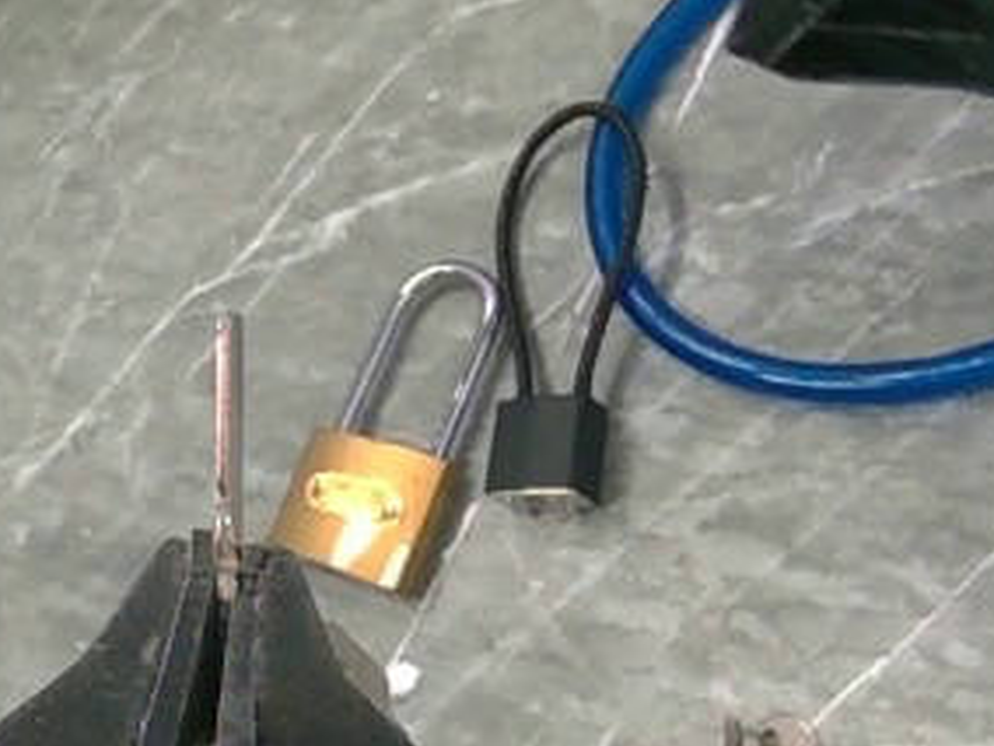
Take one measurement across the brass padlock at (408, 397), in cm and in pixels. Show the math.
True span ≈ 11.7 cm
Opposite edges: (342, 574), (458, 265)
Apparent span = √((458 − 342)² + (574 − 265)²) = 330 px
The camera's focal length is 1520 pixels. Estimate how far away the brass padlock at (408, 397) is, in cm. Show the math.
Depth = focal length × true span ÷ apparent span = 1520 × 11.7 ÷ 330 = 53.9 cm
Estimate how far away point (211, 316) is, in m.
0.588
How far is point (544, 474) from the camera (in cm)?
45.7
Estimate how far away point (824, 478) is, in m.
0.429
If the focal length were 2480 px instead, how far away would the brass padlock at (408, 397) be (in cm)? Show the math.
Depth = focal length × true span ÷ apparent span = 2480 × 11.7 ÷ 330 = 87.9 cm
